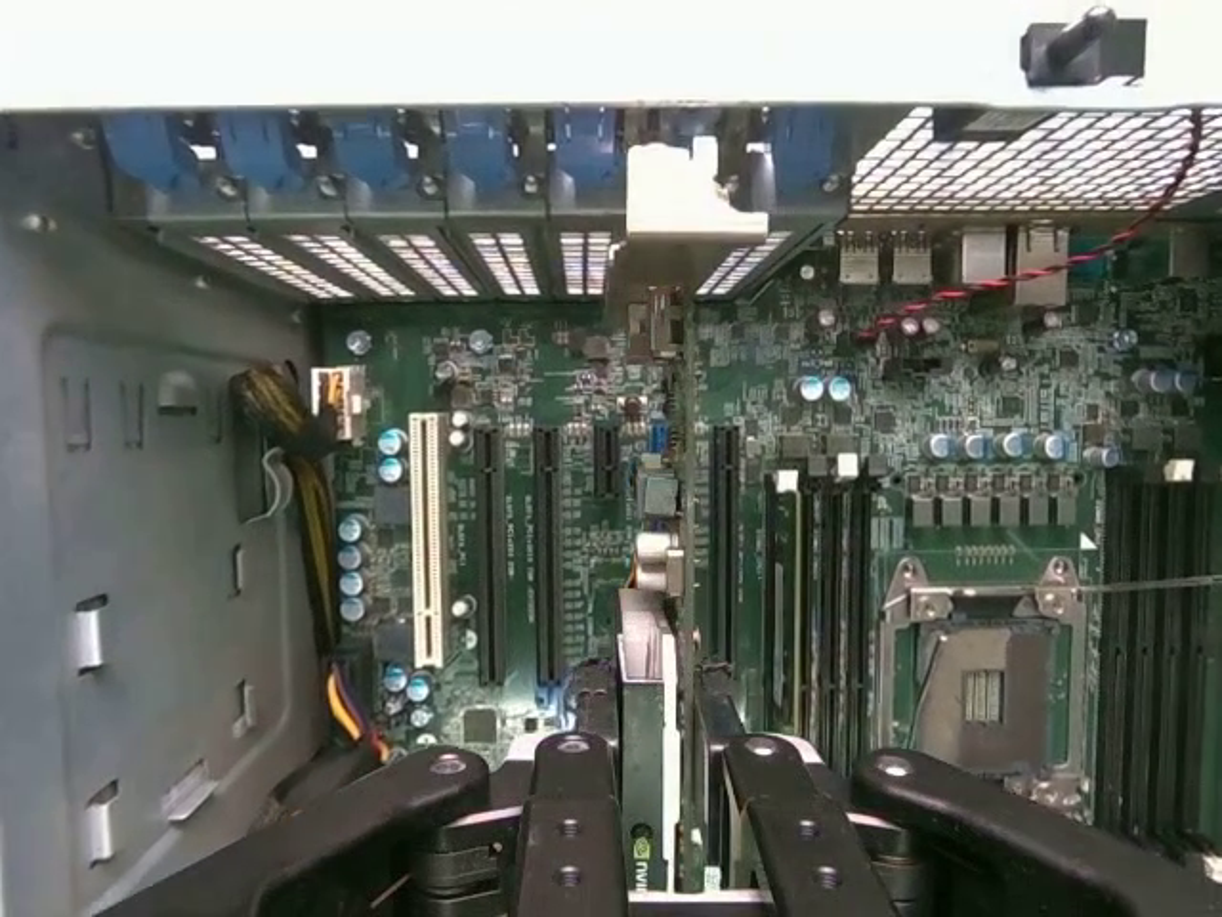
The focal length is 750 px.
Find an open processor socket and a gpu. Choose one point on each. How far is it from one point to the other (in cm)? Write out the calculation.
Open processor socket: pixel (980, 688), depth ≈ 27.3 cm
Gpu: pixel (650, 696), depth ≈ 13.8 cm
Difference across the image ≈ 13.4 cm
Depth difference = 27.3 - 13.8 = 13.5 cm
Distance = √(difference across the image² + depth difference²) = √(13.4² + 13.5²) = 19.0 cm
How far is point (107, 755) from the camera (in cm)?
15.0
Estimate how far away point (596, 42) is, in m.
0.11
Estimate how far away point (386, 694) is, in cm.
26.4
